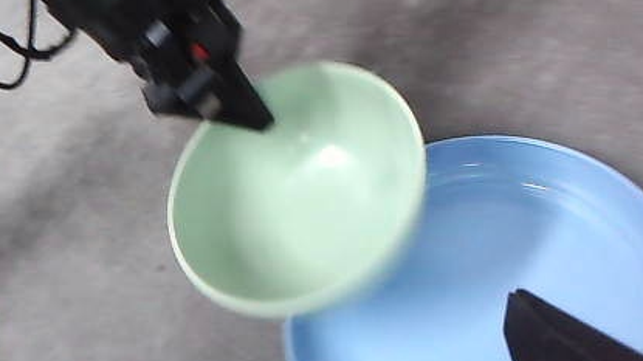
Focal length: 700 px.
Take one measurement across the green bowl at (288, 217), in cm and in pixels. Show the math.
Actual size ≈ 14.1 cm
Edge pixels: (188, 274), (411, 114)
Apparent size = √((411 - 188)² + (274 - 114)²) = 274 px
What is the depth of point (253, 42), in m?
0.564
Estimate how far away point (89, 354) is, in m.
0.454
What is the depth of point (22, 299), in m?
0.503
